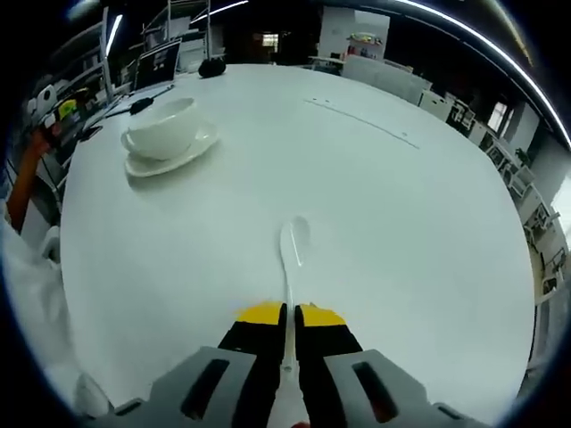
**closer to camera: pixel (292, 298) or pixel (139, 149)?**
pixel (292, 298)

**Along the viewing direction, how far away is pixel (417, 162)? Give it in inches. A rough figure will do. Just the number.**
11

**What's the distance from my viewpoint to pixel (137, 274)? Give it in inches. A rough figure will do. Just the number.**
5

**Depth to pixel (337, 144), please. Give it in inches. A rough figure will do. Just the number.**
11

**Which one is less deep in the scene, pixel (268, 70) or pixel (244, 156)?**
pixel (244, 156)

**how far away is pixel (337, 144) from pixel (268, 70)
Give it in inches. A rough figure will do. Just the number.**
31

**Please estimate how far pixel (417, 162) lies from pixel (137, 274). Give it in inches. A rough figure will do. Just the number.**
16

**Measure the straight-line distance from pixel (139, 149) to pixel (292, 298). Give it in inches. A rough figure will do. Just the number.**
9

